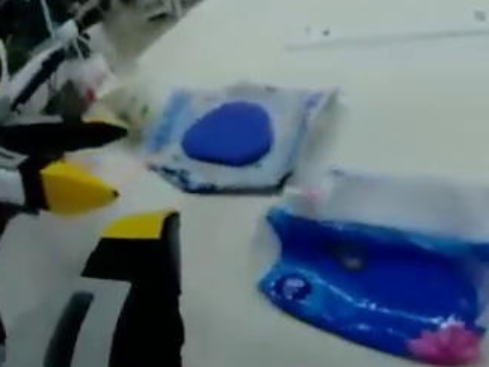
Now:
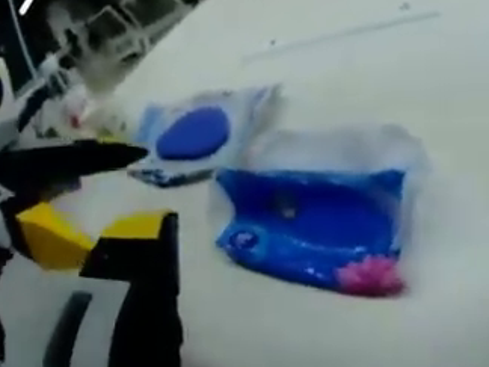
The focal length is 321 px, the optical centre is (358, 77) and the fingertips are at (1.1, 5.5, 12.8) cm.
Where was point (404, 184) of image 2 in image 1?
out of view
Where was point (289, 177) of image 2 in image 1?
[361, 231]
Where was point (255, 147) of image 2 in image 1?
[322, 190]
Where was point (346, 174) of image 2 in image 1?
[435, 237]
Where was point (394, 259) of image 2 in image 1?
[478, 334]
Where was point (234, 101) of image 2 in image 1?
[280, 100]
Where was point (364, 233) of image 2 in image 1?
[444, 302]
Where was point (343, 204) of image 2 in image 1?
[422, 265]
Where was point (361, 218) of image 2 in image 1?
[442, 284]
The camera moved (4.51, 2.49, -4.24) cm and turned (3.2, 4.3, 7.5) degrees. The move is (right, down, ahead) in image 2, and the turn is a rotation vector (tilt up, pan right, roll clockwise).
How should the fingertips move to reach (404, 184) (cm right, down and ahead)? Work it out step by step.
Same point in image 1: out of view, so can't triangulate
Depth ≈ 15.9 cm
Right of the camera ≈ 2.4 cm
Down from the camera ≈ 5.6 cm
Offset = (right, down, depth) − fingertips = (2.4, 5.6, 15.9) − (1.1, 5.5, 12.8) = (1.3, 0.1, 3.1) cm
Is that point where the fingertips would close? no
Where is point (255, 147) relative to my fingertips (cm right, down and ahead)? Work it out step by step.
Same point in image 1: (322, 190)
Lens distortion: small
Without the rotation = (322, 190) rotated by (-3.2, -4.3, -7.5) degrees = (313, 217)
Shift in y = 217 − 147 = 70 px
Pixels from centre = 217 − 77 = 140 px
Depth = (focal length × move down − pixels from centre × move ahead) / shift = (321 × 2.49 − 140 × (-4.24)) / 70 = (799.29 − (-593.6)) / 70 = 1392.89 / 70 = 19.9 cm
Right of the camera ≈ -6.7 cm
Down from the camera ≈ 4.6 cm
Offset = (right, down, depth) − fingertips = (-6.7, 4.6, 19.9) − (1.1, 5.5, 12.8) = (-7.8, -0.9, 7.1) cm
Is that point where the fingertips would close? no
